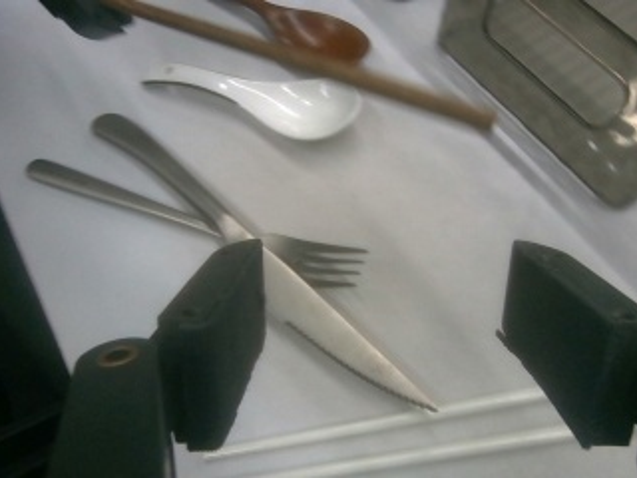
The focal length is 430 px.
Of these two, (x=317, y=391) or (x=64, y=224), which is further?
(x=64, y=224)

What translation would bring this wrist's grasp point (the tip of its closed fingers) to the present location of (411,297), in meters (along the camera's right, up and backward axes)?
(0.028, -0.021, -0.092)

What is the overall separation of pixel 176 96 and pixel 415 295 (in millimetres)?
178

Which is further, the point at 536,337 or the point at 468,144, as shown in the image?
the point at 468,144

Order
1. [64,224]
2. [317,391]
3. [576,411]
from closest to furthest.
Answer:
[576,411]
[317,391]
[64,224]

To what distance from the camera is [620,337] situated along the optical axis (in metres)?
0.06

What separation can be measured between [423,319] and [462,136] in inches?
4.25

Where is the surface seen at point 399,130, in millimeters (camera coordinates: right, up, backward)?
(46, 61, -242)

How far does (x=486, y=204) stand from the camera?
22.1 centimetres

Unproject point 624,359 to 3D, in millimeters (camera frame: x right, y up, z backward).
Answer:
(49, -19, -65)

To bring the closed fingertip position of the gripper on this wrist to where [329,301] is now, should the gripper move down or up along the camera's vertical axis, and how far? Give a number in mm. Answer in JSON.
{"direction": "down", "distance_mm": 23}

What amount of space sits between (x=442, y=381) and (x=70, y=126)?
0.24m

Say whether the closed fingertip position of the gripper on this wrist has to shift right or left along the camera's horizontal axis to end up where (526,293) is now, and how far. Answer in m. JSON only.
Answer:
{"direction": "right", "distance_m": 0.028}

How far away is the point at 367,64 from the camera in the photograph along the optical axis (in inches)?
10.33

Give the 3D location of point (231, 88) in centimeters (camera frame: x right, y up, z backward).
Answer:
(-4.8, 8.4, -24.4)

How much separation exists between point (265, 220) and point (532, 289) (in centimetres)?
15.5

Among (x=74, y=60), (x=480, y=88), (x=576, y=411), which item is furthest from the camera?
(x=74, y=60)

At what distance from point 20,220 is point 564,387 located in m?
0.25

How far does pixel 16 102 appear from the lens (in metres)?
0.26

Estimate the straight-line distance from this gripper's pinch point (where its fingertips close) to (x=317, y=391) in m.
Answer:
0.10

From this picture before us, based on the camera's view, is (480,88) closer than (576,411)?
No

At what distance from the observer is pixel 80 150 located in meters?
0.25

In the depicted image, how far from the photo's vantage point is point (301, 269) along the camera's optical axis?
0.21 m

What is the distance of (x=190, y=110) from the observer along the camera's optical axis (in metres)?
0.25

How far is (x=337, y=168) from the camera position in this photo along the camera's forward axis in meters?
0.23

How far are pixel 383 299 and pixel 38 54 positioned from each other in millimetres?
257

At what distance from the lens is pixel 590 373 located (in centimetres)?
7.0
